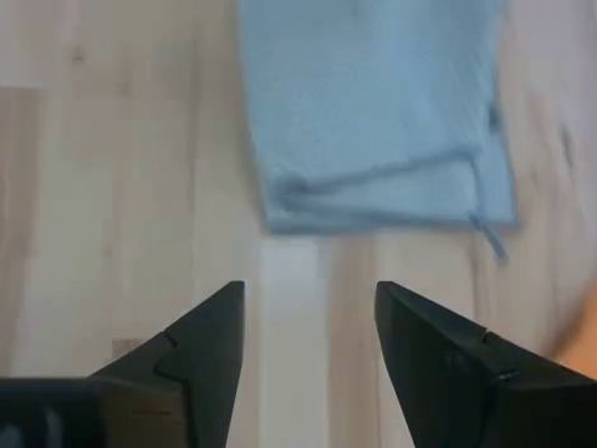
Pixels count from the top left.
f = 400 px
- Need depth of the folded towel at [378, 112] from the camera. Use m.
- approximately 0.303 m
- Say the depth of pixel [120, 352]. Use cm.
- approximately 22.9 cm
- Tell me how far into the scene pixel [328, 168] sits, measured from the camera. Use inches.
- approximately 11.2 in
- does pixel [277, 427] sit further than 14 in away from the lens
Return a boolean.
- false
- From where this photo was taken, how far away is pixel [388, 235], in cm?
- approximately 28.7 cm
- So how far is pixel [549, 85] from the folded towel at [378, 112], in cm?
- approximately 16.3 cm
